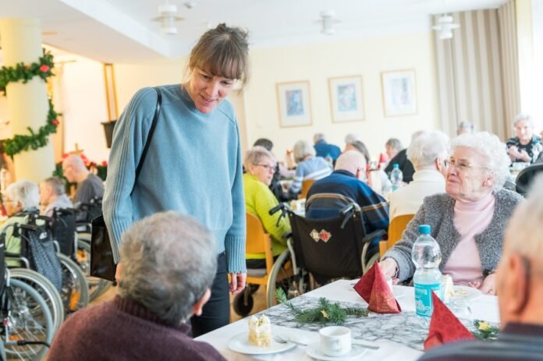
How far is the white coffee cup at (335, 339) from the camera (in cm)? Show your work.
Opposite edges: (319, 341), (351, 341)
Real size ≈ 7.6 cm
Apparent size = 351 - 319 = 32 px
Focal length ≈ 660 px
Distance = focal length · real size / apparent size = 660 · 7.6 / 32 = 156.8 cm
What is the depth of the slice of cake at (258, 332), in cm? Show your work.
Opposite edges: (260, 314), (260, 346)
Real size ≈ 8.3 cm
Apparent size = 346 - 314 = 32 px
Distance = focal length · real size / apparent size = 660 · 8.3 / 32 = 171.2 cm
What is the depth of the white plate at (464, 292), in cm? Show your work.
Opposite edges: (452, 291), (482, 295)
Real size ≈ 9.5 cm
Apparent size = √((482 - 452)² + (295 - 291)²) = 30 px
Distance = focal length · real size / apparent size = 660 · 9.5 / 30 = 209.0 cm
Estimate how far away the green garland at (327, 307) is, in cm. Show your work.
Opposite edges: (275, 295), (368, 314)
Real size ≈ 27.0 cm
Apparent size = √((368 - 275)² + (314 - 295)²) = 95 px
Distance = focal length · real size / apparent size = 660 · 27.0 / 95 = 187.6 cm
